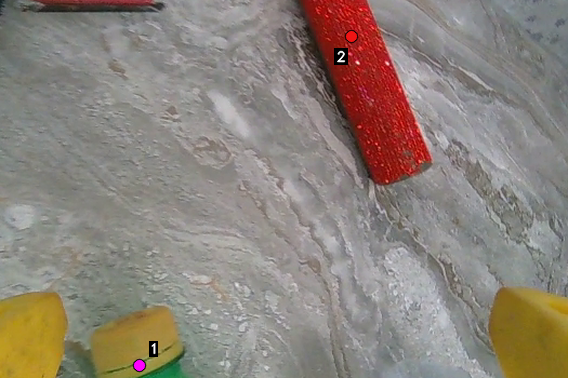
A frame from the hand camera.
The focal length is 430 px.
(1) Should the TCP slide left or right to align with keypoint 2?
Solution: Hmm, right.
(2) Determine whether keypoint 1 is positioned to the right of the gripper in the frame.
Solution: Nope.
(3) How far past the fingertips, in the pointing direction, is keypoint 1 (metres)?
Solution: Close to 0.029 metres.
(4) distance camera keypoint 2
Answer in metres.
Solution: Depth: 0.258 metres.
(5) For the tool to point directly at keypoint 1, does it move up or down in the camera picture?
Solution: In the picture, down.
